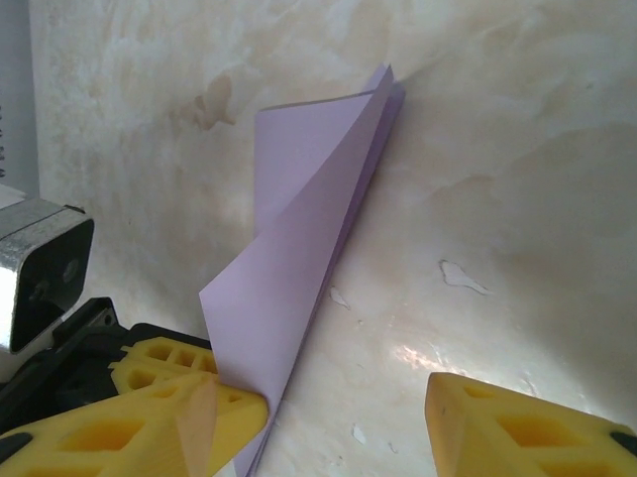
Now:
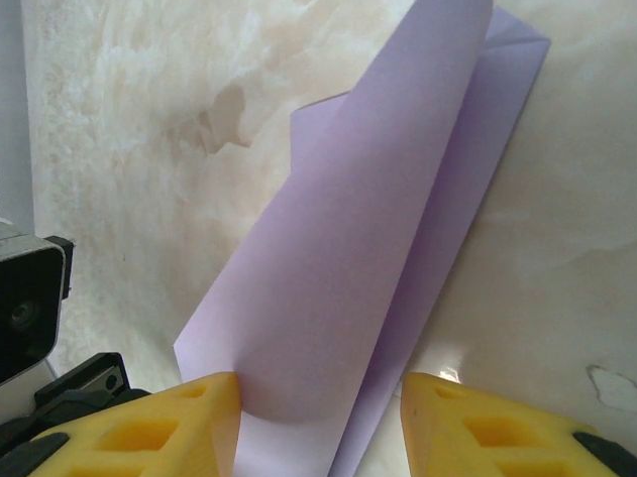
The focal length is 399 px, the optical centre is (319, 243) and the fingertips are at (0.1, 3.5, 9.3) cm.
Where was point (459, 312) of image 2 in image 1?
[368, 234]
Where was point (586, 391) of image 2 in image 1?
[438, 277]
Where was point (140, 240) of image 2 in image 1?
[144, 206]
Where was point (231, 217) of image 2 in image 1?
[220, 180]
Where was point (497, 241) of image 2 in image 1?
[390, 185]
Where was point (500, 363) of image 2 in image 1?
[391, 266]
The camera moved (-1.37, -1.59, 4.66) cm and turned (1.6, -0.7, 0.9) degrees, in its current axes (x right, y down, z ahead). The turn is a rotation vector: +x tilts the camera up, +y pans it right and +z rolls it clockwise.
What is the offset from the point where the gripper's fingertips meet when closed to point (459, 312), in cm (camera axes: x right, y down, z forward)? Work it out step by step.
Same point in image 1: (368, 234)
Lens distortion: small
Corrected for the turn = (368, 234) rotated by (-1.6, 0.7, -0.9) degrees = (373, 244)
Shift in x = 373 - 459 = -86 px
Pixels from centre = 373 - 319 = 54 px
Depth = (focal length * move right - pixels from centre * move ahead) / shift = (399 * (-1.37) - 54 * 4.66) / (-86) = (-546.63 - 251.64) / (-86) = -798.27 / (-86) = 9.3 cm
Right of the camera = (x - centre x) * depth / focal length = (459 - 319) * 9.3 / 399 = 3.3 cm
Down from the camera = (y - centre y) * depth / focal length = (312 - 243) * 9.3 / 399 = 1.6 cm
From the fingertips = (right, down, depth) - fingertips = (3.3, 1.6, 9.3) - (0.1, 3.5, 9.3) = (3.2, -1.9, 0.0) cm
If I closed now, would that point be between the fingertips? maybe
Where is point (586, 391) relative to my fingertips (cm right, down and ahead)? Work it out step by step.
Same point in image 1: (438, 277)
Lens distortion: small
Corrected for the turn = (438, 277) rotated by (-1.6, 0.7, -0.9) degrees = (444, 286)
Shift in x = 444 - 586 = -142 px
Pixels from centre = 444 - 319 = 125 px
Depth = (focal length * move right - pixels from centre * move ahead) / shift = (399 * (-1.37) - 125 * 4.66) / (-142) = (-546.63 - 582.5) / (-142) = -1129.13 / (-142) = 8.0 cm
Right of the camera = (x - centre x) * depth / focal length = (586 - 319) * 8.0 / 399 = 5.4 cm
Down from the camera = (y - centre y) * depth / focal length = (391 - 243) * 8.0 / 399 = 3.0 cm
From the fingertips = (right, down, depth) - fingertips = (5.4, 3.0, 8.0) - (0.1, 3.5, 9.3) = (5.3, -0.5, -1.3) cm
If I closed now, would that point be between the fingertips? no
